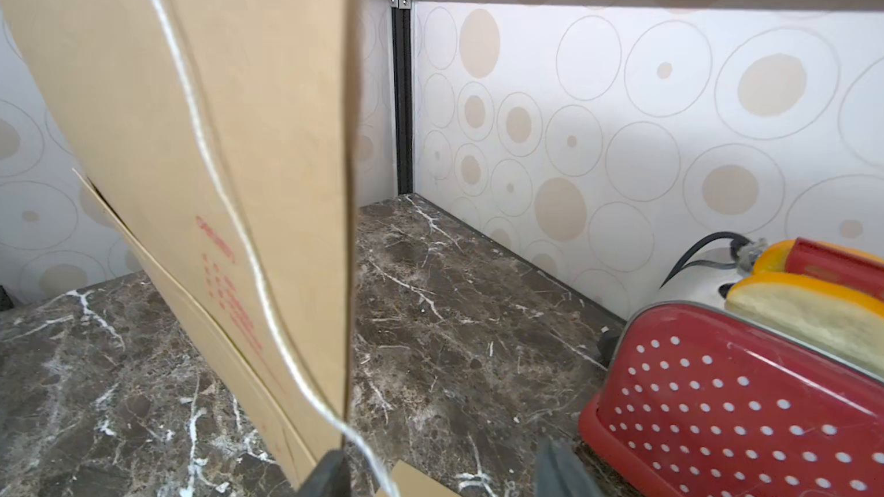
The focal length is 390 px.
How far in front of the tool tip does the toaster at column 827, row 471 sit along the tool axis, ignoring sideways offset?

about 10.4 centimetres

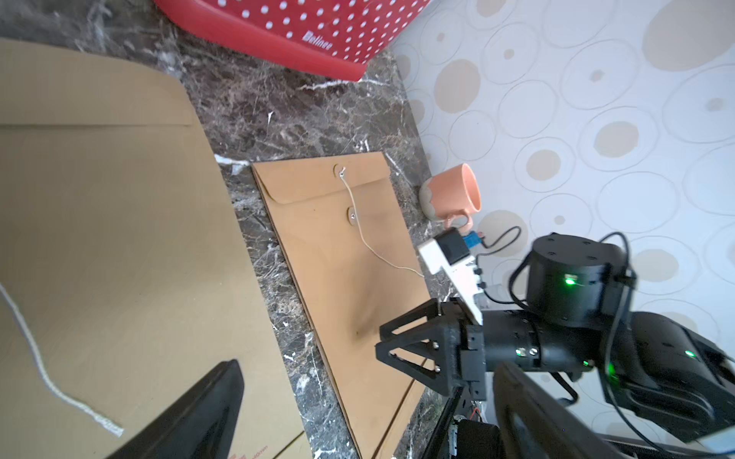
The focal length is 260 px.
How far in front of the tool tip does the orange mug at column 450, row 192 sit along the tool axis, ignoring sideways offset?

about 38.3 centimetres

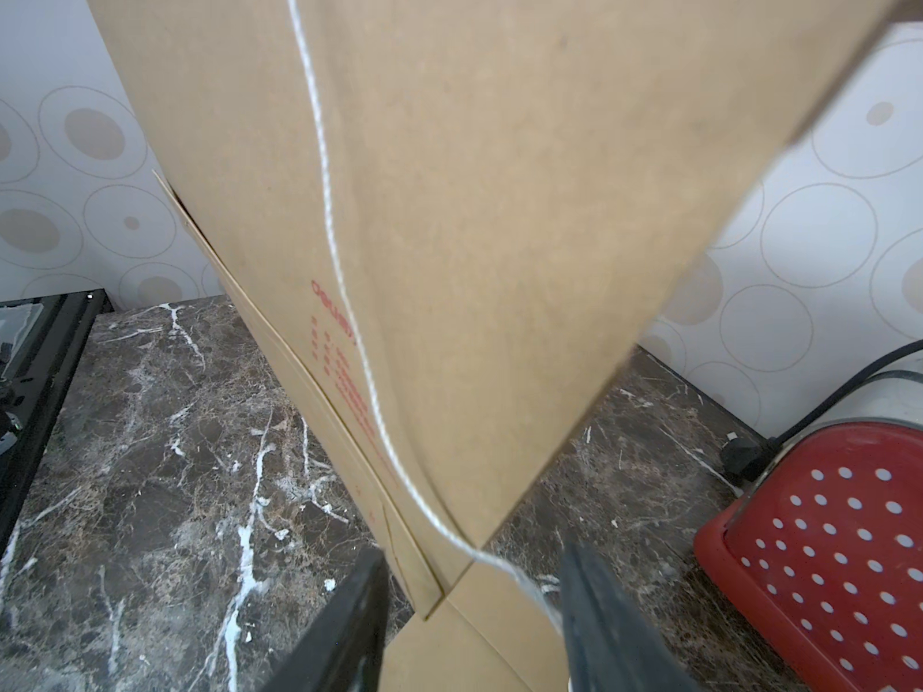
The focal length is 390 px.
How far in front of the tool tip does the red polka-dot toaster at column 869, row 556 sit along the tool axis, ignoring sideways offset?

about 9.2 centimetres

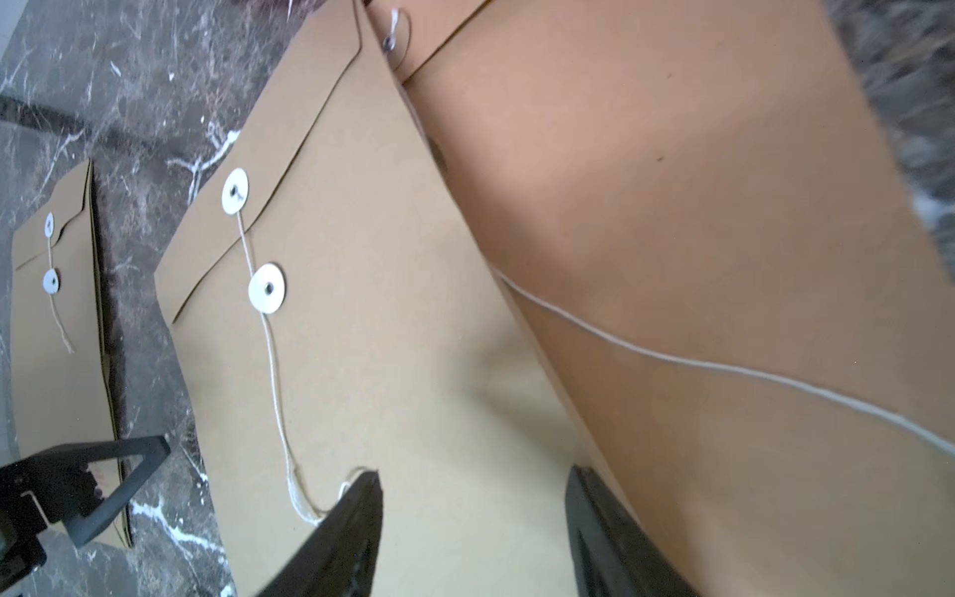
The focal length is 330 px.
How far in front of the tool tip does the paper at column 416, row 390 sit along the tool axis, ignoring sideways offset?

about 4.6 centimetres

